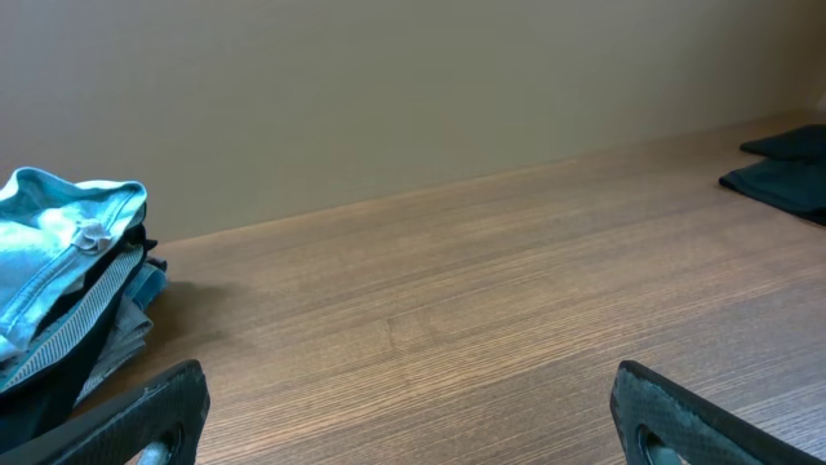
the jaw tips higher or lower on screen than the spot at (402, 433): Higher
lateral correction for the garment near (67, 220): Left
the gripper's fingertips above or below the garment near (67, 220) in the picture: Below
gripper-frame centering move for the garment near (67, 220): Left 10.3 in / down 2.3 in
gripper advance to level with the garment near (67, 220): 8.5 in
